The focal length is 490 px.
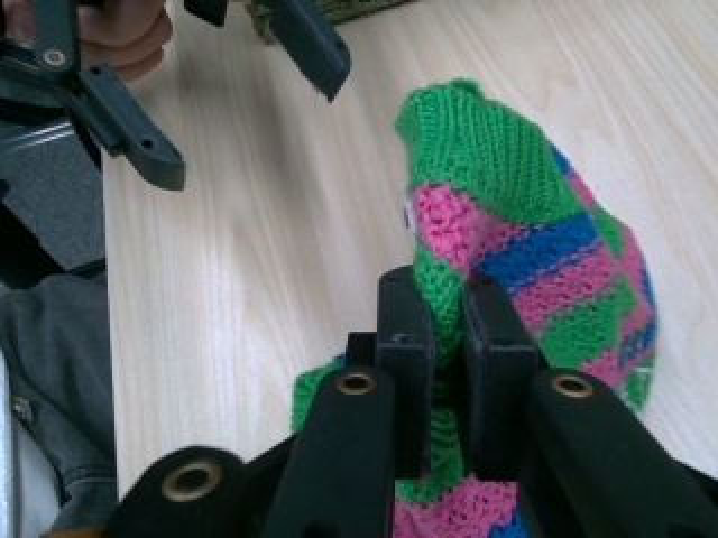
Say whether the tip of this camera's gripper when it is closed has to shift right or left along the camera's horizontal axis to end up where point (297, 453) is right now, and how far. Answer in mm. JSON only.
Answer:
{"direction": "left", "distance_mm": 22}

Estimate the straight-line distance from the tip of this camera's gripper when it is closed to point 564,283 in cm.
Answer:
5.1

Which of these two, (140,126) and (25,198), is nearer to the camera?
(140,126)

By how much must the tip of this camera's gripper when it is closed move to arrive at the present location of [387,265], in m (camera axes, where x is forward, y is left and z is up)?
(0.115, 0.002, 0.008)

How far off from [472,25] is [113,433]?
33.8 centimetres

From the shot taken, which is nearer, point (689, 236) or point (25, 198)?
point (689, 236)

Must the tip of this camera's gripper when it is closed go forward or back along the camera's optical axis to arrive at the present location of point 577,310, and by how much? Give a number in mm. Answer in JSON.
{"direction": "forward", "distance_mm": 27}

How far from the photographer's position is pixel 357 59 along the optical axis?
0.933ft

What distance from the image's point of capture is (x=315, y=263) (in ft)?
0.77

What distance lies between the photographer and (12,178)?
3.915ft

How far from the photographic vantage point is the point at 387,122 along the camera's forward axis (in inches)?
10.28

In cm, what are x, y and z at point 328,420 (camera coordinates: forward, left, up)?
(6.5, 0.4, -2.0)

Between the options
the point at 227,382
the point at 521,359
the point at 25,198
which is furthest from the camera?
the point at 25,198

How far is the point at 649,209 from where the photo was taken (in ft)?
0.70

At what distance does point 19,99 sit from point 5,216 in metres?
1.08

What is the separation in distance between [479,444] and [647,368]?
0.14m

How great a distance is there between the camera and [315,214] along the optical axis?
24.5 centimetres

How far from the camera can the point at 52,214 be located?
3.691 ft

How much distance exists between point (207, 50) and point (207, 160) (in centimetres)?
8.6

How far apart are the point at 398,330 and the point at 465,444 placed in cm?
2.4

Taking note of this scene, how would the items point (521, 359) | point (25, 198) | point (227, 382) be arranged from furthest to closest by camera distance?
1. point (25, 198)
2. point (227, 382)
3. point (521, 359)

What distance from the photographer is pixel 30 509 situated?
0.28 metres

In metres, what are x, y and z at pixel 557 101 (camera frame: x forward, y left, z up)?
(0.247, -0.103, 0.087)

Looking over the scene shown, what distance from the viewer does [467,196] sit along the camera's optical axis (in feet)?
0.34

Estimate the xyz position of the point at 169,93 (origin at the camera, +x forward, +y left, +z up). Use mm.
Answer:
(299, 113, 106)

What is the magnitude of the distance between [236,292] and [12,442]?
182mm
